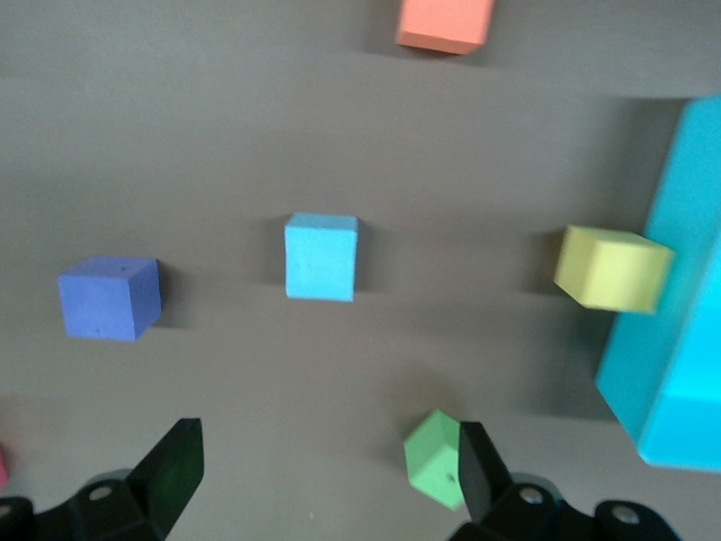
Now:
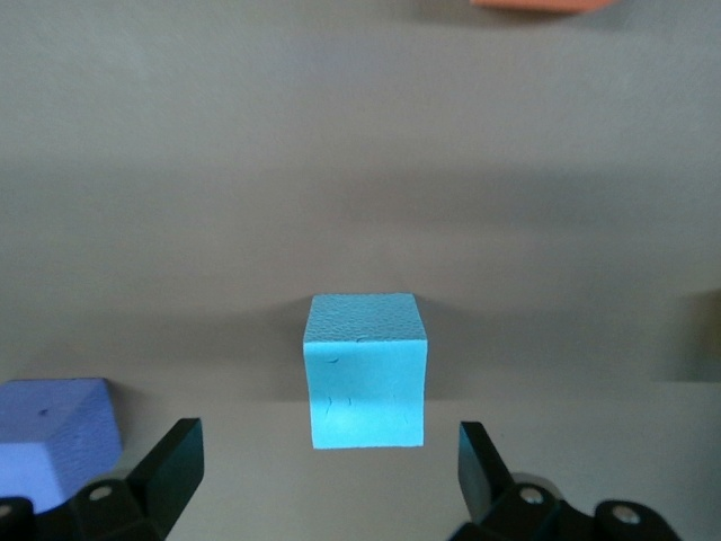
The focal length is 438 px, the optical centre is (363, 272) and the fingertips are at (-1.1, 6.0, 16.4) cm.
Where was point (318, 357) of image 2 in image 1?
[293, 237]
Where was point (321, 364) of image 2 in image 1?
[294, 241]
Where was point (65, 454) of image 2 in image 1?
[136, 295]
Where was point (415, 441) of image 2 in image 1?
[346, 296]
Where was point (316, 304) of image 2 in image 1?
[295, 215]
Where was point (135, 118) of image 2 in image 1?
[198, 94]
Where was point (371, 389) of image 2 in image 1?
[322, 260]
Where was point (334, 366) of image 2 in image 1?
[301, 243]
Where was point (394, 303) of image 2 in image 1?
[343, 218]
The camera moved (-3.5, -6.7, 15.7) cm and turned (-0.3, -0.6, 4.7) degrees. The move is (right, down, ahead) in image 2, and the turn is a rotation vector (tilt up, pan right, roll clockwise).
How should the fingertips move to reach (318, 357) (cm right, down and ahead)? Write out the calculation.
Same point in image 1: (293, 237)
Lens distortion: small
Corrected for the turn = (293, 237) rotated by (0.3, 0.6, -4.7) degrees = (295, 240)
Parallax in y = 240 - 357 = -117 px
Pixels from centre = 240 - 272 = -32 px
Depth = (focal length × move down - pixels from centre × move ahead) / parallax = (438 × (-6.7) - (-32) × 15.7) / (-117) = (-2934.6 - (-502.4)) / (-117) = -2432.2 / (-117) = 20.8 cm
Right of the camera = (x - centre x) × depth / focal length = (318 - 363) × 20.8 / 438 = -2.1 cm
Down from the camera = (y - centre y) × depth / focal length = (357 - 272) × 20.8 / 438 = 4.0 cm
Offset = (right, down, depth) - fingertips = (-2.1, 4.0, 20.8) - (-1.1, 6.0, 16.4) = (-1.0, -2.0, 4.4) cm
Would the fingertips close on that exact spot? no
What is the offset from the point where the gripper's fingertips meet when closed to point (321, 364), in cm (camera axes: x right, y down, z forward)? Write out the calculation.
Same point in image 1: (294, 241)
Lens distortion: small
Corrected for the turn = (294, 241) rotated by (0.3, 0.6, -4.7) degrees = (296, 244)
Parallax in y = 244 - 364 = -120 px
Pixels from centre = 244 - 272 = -28 px
Depth = (focal length × move down - pixels from centre × move ahead) / parallax = (438 × (-6.7) - (-28) × 15.7) / (-120) = (-2934.6 - (-439.6)) / (-120) = -2495 / (-120) = 20.8 cm
Right of the camera = (x - centre x) × depth / focal length = (321 - 363) × 20.8 / 438 = -2.0 cm
Down from the camera = (y - centre y) × depth / focal length = (364 - 272) × 20.8 / 438 = 4.4 cm
Offset = (right, down, depth) - fingertips = (-2.0, 4.4, 20.8) - (-1.1, 6.0, 16.4) = (-0.9, -1.6, 4.4) cm
Would the fingertips close on that exact spot? no
